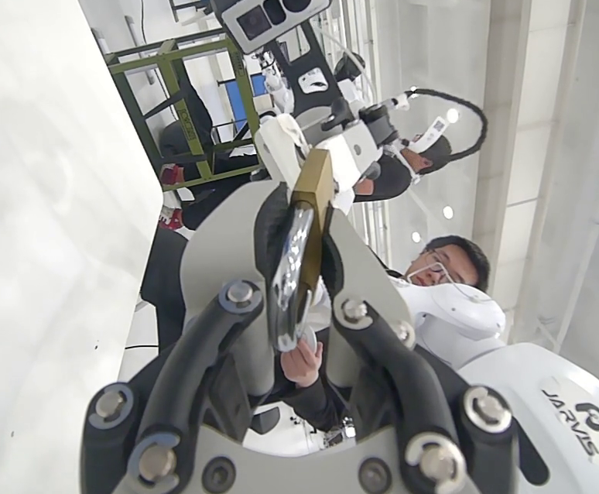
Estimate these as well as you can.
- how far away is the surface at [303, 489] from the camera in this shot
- 0.06 metres.
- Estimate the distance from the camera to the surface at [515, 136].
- 3.76 metres.
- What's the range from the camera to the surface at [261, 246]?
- 0.11 metres.
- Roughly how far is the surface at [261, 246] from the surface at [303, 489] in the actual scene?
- 0.06 metres.
